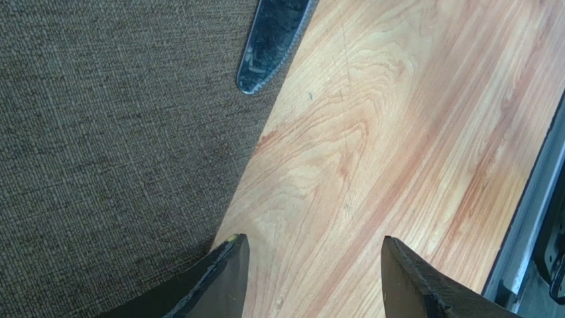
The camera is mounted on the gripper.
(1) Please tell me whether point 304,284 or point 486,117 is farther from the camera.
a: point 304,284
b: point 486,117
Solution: b
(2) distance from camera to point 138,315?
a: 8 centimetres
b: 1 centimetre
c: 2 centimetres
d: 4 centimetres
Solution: a
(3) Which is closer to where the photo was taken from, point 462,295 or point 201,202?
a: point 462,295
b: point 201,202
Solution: a
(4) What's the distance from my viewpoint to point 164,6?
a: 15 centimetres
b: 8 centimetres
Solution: a
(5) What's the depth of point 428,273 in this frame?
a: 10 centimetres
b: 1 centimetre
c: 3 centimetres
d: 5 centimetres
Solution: a
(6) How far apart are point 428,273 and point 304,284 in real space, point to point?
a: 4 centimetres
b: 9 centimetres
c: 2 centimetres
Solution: b
